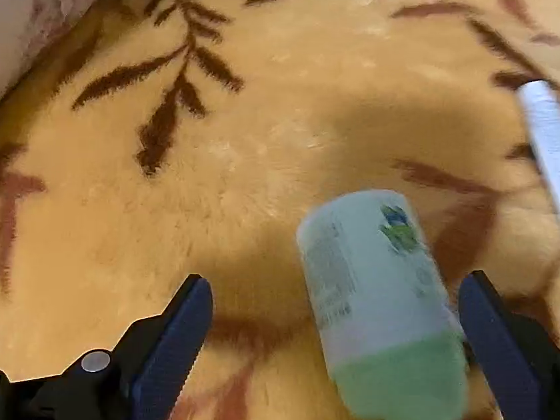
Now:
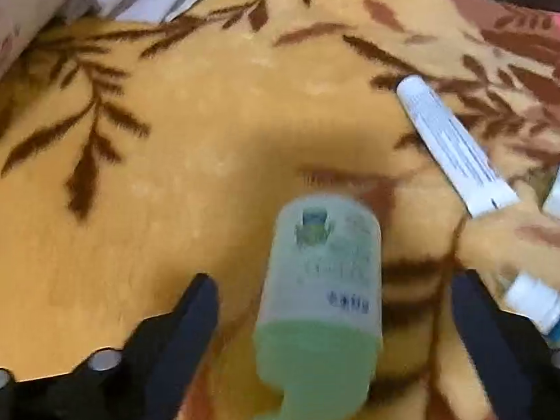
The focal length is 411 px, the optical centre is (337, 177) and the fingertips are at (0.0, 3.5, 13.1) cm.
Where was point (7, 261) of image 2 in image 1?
[60, 204]
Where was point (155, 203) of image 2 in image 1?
[232, 170]
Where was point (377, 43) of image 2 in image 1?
[502, 35]
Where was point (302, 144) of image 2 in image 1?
[406, 133]
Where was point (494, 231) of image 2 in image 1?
out of view
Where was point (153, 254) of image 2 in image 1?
[220, 227]
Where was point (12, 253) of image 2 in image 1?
[68, 196]
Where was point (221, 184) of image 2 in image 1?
[309, 162]
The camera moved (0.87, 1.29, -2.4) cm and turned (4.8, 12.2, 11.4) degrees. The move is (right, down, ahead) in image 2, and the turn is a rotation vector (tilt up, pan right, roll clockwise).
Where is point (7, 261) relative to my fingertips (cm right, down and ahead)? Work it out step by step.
Match in image 1: (60, 204)
Lens distortion: too large to triangulate
Estimated depth ≈ 15.7 cm
Right of the camera ≈ -17.0 cm
Down from the camera ≈ 4.3 cm
Offset = (right, down, depth) − fingertips = (-17.0, 4.3, 15.7) − (0.0, 3.5, 13.1) = (-17.0, 0.8, 2.6) cm
Between the fingers? no
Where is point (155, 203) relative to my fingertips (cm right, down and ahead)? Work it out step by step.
Match in image 1: (232, 170)
Lens distortion: noticeable, but triangulation still works here
Corrected for the turn = (232, 170) rotated by (-4.8, -12.2, -11.4) degrees = (136, 237)
Parallax in y = 237 − 203 = 34 px
Pixels from centre = 237 − 177 = 60 px
Depth = (focal length × move down − pixels from centre × move ahead) ÷ parallax = (411 × 1.29 − 60 × (-2.4)) ÷ 34 = (530.19 − (-144)) ÷ 34 = 674.19 ÷ 34 = 19.8 cm
Right of the camera ≈ -9.5 cm
Down from the camera ≈ 1.4 cm
Offset = (right, down, depth) − fingertips = (-9.5, 1.4, 19.8) − (0.0, 3.5, 13.1) = (-9.5, -2.1, 6.7) cm
Between the fingers? no
